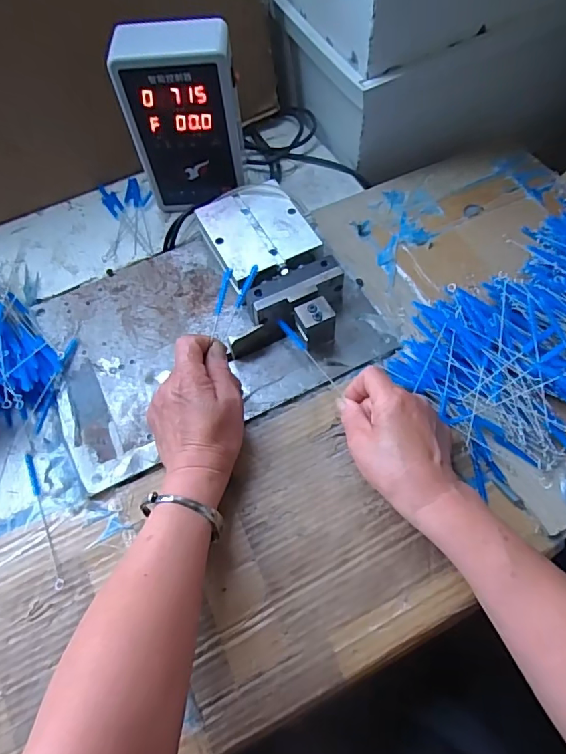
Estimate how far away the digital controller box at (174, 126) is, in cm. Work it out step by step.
Edges: (158, 21), (183, 210)
Actual size across the view ≈ 19.9 cm
Apparent size = sqrt((183 - 158)^2 + (210 - 21)^2) = 191 px
Focal length ≈ 500 px
Distance from the camera = focal length * actual size / apparent size = 500 * 19.9 / 191 = 52.1 cm
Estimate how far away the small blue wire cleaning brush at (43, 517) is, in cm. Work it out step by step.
Edges: (29, 452), (60, 590)
Actual size across the view ≈ 12.0 cm
Apparent size = sqrt((60 - 29)^2 + (590 - 452)^2) = 141 px
Distance from the camera = focal length * actual size / apparent size = 500 * 12.0 / 141 = 42.6 cm
